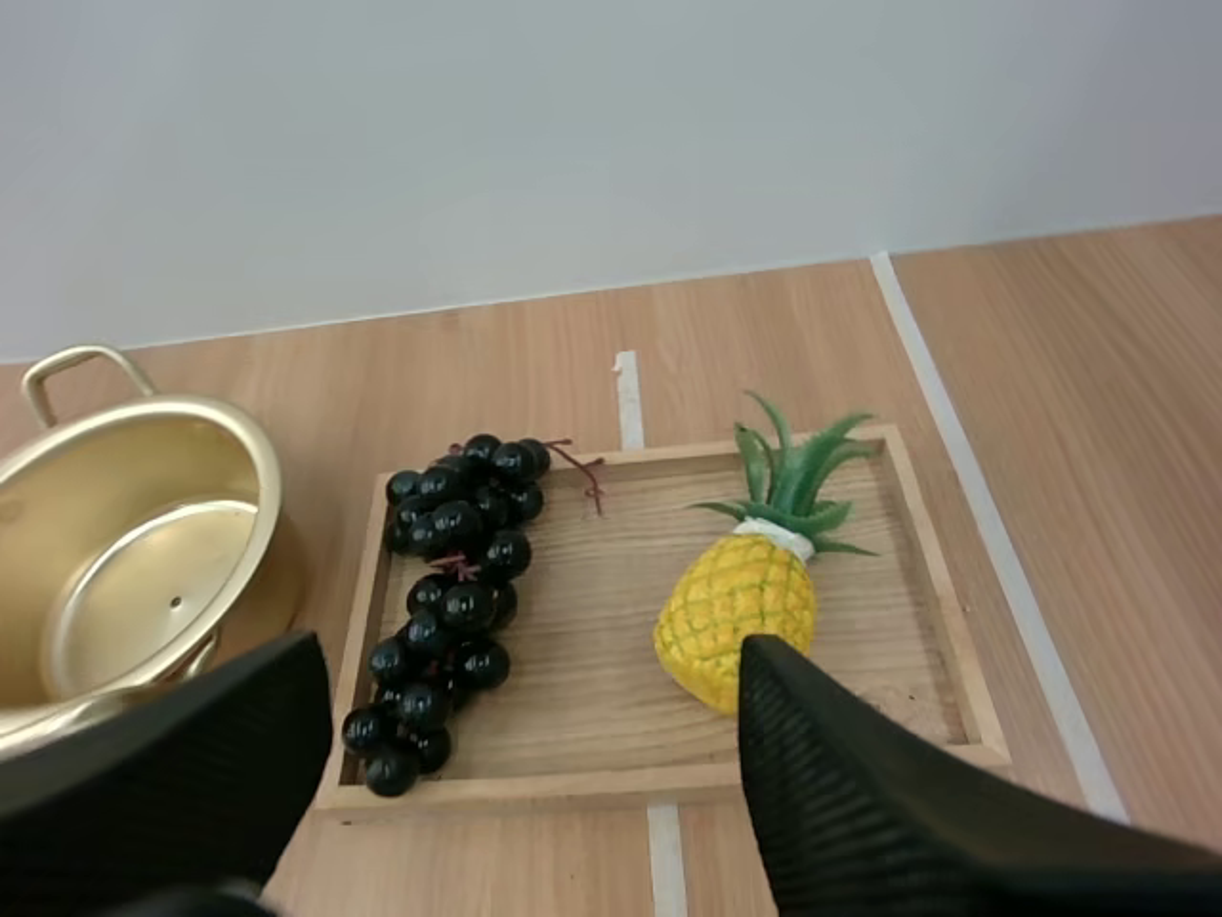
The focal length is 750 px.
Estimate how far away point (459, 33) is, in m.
0.347
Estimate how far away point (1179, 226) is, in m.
0.450
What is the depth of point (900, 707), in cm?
29.5
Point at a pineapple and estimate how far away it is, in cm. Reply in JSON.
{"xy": [749, 587], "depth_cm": 27.0}
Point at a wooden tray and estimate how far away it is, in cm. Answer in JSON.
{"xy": [587, 726], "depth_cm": 30.7}
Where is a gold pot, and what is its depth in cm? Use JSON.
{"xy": [149, 558], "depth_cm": 38.7}
